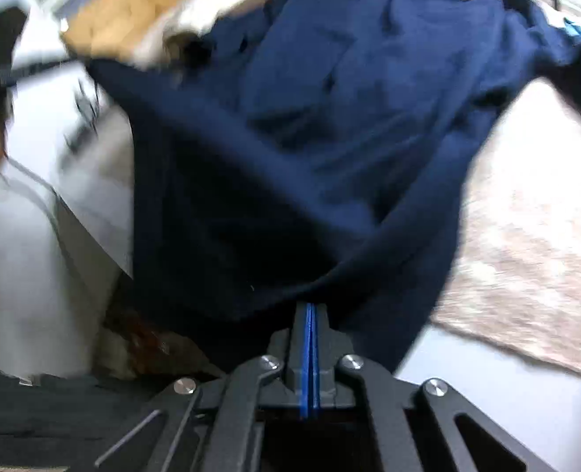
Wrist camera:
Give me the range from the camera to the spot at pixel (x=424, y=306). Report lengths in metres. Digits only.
0.113
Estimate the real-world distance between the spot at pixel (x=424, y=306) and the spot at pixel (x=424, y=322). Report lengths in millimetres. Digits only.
8
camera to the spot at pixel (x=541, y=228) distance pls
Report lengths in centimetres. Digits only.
10.3
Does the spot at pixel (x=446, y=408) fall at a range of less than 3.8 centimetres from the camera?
No
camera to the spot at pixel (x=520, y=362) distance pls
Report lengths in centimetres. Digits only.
8.5
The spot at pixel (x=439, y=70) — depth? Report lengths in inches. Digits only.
6.3
